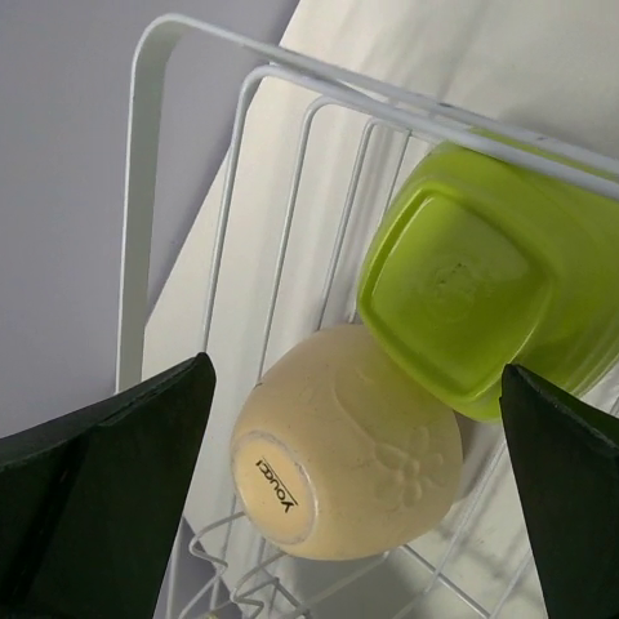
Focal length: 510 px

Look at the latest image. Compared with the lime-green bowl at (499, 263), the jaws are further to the left in the image.
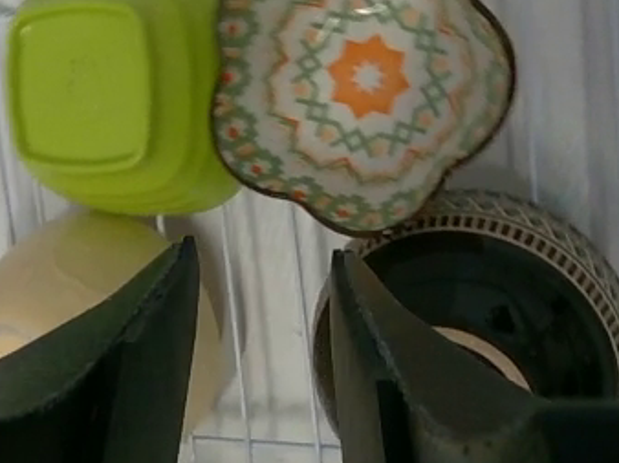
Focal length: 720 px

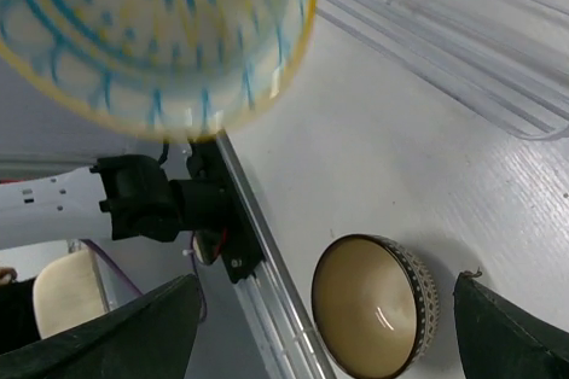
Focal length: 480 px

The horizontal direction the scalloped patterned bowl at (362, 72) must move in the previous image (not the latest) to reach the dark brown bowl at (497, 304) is right.
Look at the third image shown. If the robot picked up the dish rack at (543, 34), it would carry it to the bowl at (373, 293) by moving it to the left in the frame.
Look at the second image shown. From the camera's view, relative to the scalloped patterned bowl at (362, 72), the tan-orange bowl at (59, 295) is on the left.
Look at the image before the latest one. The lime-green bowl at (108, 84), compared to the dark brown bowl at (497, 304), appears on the left side in the image.
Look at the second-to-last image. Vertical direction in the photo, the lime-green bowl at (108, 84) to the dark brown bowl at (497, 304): down.
